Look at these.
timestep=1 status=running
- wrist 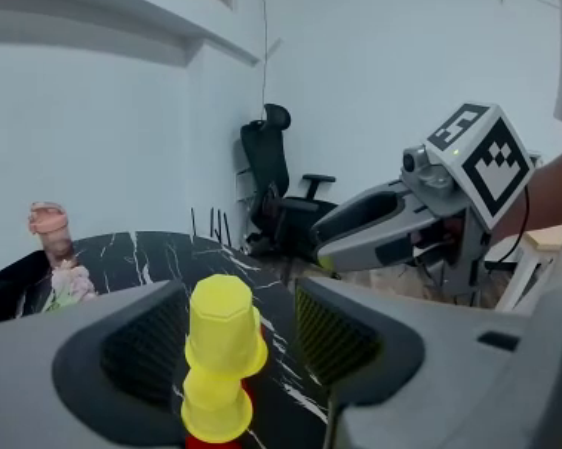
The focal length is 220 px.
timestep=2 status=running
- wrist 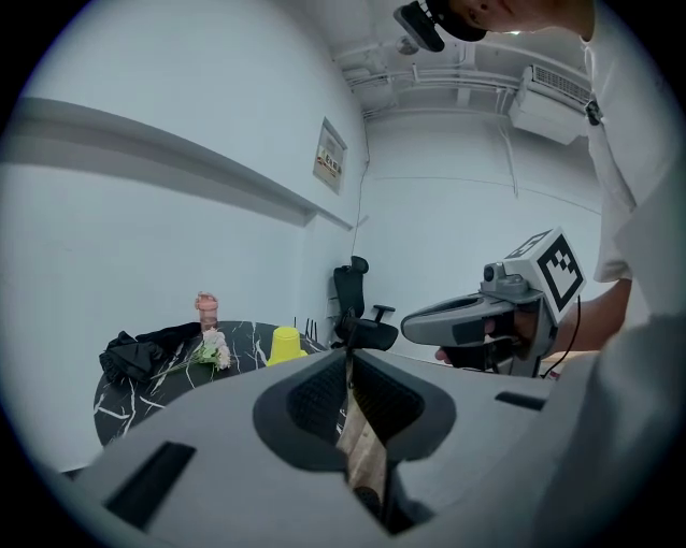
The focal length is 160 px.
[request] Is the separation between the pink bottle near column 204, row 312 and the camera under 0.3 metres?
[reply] No.
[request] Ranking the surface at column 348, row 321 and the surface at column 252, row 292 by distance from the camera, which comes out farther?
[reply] The surface at column 348, row 321.
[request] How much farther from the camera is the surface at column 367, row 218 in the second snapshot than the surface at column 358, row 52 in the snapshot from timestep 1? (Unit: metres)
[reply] 0.6 metres.
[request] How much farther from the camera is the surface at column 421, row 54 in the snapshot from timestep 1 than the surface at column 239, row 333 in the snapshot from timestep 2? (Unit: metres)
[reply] 0.5 metres.
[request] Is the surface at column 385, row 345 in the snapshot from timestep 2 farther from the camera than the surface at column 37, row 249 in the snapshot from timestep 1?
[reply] Yes.
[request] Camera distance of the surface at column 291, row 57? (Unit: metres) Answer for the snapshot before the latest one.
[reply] Around 1.3 metres.
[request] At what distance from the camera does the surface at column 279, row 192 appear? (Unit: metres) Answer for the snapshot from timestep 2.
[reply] Around 0.9 metres.
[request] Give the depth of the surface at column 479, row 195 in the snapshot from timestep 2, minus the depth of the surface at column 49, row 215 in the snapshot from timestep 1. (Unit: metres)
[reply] 0.9 metres.
